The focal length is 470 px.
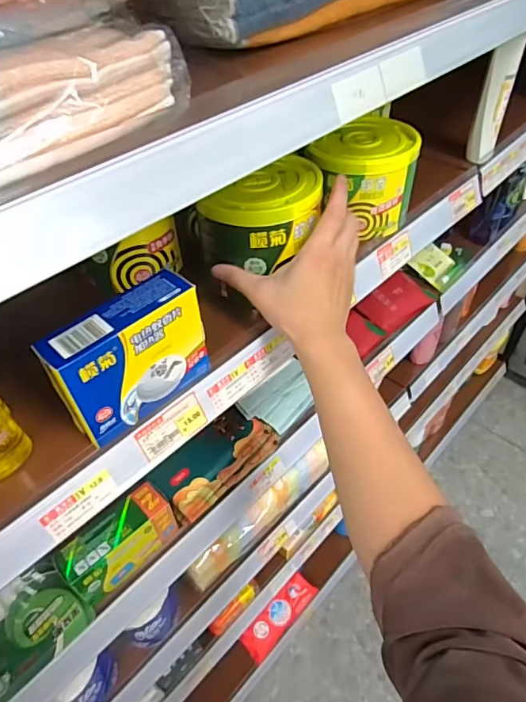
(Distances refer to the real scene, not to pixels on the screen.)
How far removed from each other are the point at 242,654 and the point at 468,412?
1.392 meters

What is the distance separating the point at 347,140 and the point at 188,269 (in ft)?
0.831

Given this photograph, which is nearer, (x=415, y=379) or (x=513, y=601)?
(x=513, y=601)

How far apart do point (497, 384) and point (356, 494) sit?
207.3cm

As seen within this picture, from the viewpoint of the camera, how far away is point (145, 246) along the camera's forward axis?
537mm

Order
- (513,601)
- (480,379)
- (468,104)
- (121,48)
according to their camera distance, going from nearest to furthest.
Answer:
(121,48)
(513,601)
(468,104)
(480,379)

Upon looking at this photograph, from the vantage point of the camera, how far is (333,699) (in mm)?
1402

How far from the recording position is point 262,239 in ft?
1.531

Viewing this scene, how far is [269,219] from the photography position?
45.4cm

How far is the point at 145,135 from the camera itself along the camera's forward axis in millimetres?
315

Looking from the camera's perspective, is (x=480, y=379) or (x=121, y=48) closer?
(x=121, y=48)

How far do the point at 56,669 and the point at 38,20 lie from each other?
0.612 m

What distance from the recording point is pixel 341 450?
0.415 metres

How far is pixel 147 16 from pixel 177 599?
810 mm

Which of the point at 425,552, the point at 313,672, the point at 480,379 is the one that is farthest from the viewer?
the point at 480,379

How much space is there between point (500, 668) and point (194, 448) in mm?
444

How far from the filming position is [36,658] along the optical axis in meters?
0.515

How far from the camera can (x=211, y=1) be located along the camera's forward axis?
1.175ft

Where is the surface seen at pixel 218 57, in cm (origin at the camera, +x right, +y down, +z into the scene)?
(-4.1, -27.0, 43.9)

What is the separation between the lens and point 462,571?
330 millimetres

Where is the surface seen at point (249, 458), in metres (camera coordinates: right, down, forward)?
(-0.019, 0.151, 0.655)

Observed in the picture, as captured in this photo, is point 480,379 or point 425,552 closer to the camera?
point 425,552

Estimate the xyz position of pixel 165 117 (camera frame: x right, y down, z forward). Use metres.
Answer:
(-0.066, -0.157, 0.319)
